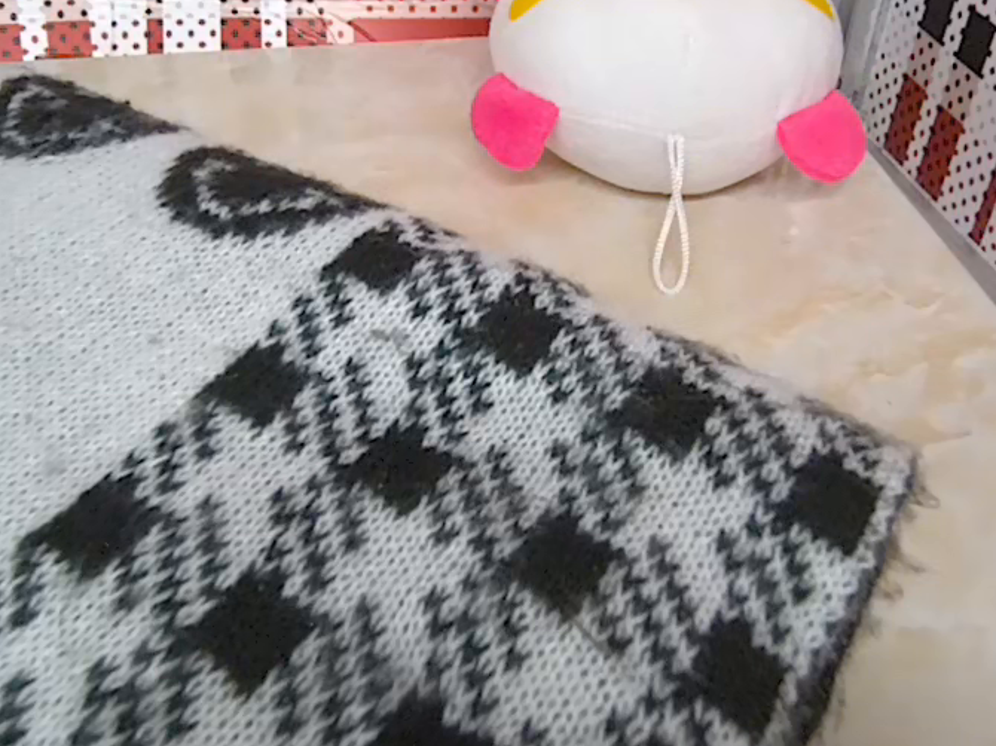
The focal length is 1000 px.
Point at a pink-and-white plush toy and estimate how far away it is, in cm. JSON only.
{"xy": [660, 27], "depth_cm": 32.9}
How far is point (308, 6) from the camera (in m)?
0.482
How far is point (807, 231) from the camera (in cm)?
38.0
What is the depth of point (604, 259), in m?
0.362
